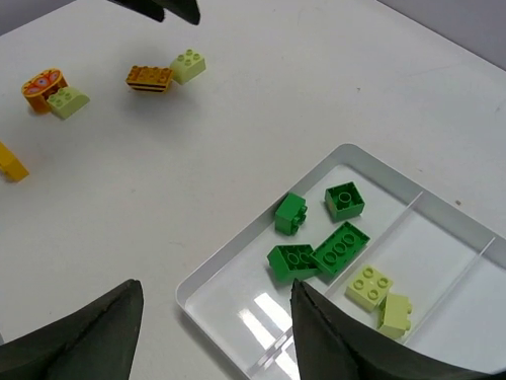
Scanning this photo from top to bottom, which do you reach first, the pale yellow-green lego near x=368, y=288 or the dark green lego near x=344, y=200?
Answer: the dark green lego
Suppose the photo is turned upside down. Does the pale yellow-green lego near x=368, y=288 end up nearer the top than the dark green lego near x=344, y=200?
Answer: yes
